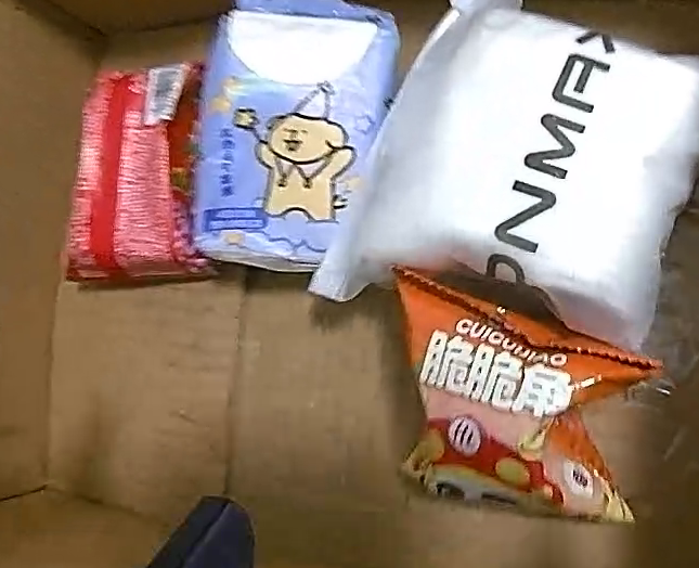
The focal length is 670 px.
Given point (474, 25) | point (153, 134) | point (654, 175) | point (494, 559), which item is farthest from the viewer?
point (153, 134)

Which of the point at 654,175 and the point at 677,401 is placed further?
the point at 677,401

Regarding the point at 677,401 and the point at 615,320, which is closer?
the point at 615,320

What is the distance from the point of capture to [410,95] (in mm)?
217

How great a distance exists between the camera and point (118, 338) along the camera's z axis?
303 mm

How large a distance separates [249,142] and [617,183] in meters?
0.13

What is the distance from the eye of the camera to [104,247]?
271 millimetres

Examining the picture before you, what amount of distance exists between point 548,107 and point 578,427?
3.90 inches

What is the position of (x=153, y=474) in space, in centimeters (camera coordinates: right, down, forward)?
(-9.3, 8.3, 28.8)

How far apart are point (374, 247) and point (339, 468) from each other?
96mm

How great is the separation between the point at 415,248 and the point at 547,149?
4.8cm

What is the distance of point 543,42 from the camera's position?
0.18 m

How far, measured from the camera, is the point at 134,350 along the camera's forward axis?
29.8 cm

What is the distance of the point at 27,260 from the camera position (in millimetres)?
306

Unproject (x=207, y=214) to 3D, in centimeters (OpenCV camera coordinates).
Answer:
(-5.3, -2.6, 24.4)

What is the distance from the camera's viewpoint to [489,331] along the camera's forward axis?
187mm

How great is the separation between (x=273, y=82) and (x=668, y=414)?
0.599 feet

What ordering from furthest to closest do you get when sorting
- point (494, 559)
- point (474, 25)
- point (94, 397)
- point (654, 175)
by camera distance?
point (94, 397), point (494, 559), point (474, 25), point (654, 175)

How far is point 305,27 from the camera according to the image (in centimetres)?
23.1

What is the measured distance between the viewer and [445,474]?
7.68 inches

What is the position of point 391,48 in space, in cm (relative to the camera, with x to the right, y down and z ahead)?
(1.2, -8.6, 23.6)

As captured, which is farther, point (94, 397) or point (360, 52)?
point (94, 397)

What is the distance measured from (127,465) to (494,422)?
192 millimetres
